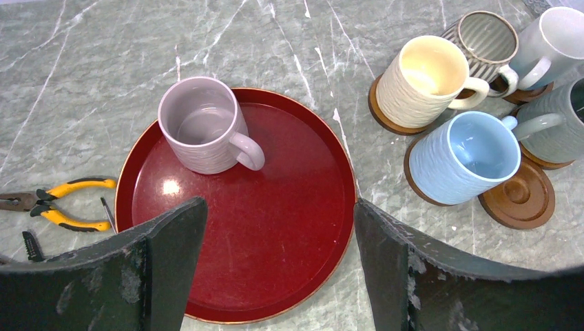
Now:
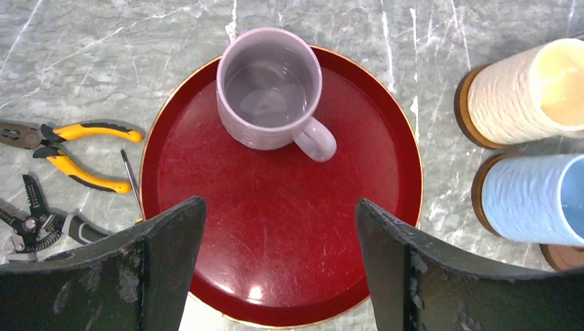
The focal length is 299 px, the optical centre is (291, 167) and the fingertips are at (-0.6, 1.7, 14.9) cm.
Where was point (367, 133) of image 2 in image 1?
[300, 143]
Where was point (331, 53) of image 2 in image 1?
[257, 90]
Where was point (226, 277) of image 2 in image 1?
[199, 288]
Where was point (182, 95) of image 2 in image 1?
[143, 144]
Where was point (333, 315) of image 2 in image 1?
[297, 302]
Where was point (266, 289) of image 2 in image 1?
[236, 293]
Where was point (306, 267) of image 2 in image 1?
[269, 266]
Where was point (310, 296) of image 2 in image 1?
[277, 291]
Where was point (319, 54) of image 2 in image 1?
[246, 92]
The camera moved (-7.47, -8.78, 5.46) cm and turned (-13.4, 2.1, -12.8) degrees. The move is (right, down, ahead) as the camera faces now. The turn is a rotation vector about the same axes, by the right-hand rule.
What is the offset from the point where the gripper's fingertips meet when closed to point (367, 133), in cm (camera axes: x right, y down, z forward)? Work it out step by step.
Same point in image 1: (300, 143)
Lens distortion: small
Without the rotation = (300, 143) rotated by (13.4, -2.1, 12.8) degrees = (303, 72)
Shift in x = 303 - 367 = -64 px
Pixels from centre = 303 - 291 = 12 px
Depth = (focal length * move right - pixels from centre * move ahead) / shift = (299 * (-7.47) - 12 * 5.46) / (-64) = (-2233.53 - 65.52) / (-64) = -2299.05 / (-64) = 35.9 cm
Right of the camera = (x - centre x) * depth / focal length = (367 - 291) * 35.9 / 299 = 9.1 cm
Down from the camera = (y - centre y) * depth / focal length = (133 - 167) * 35.9 / 299 = -4.1 cm
Offset = (right, down, depth) - fingertips = (9.1, -4.1, 35.9) - (-0.6, 1.7, 14.9) = (9.7, -5.8, 21.0) cm
Between the fingers? no
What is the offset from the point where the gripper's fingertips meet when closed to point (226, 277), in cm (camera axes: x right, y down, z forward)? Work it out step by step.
Same point in image 1: (199, 288)
Lens distortion: small
Without the rotation = (199, 288) rotated by (13.4, -2.1, 12.8) degrees = (176, 191)
Shift in y = 191 - 277 = -86 px
Pixels from centre = 191 - 167 = 24 px
Depth = (focal length * move down - pixels from centre * move ahead) / shift = (299 * (-8.78) - 24 * 5.46) / (-86) = (-2625.22 - 131.04) / (-86) = -2756.26 / (-86) = 32.0 cm
Right of the camera = (x - centre x) * depth / focal length = (226 - 291) * 32.0 / 299 = -7.0 cm
Down from the camera = (y - centre y) * depth / focal length = (277 - 167) * 32.0 / 299 = 11.8 cm
Offset = (right, down, depth) - fingertips = (-7.0, 11.8, 32.0) - (-0.6, 1.7, 14.9) = (-6.4, 10.1, 17.1) cm
Between the fingers? no
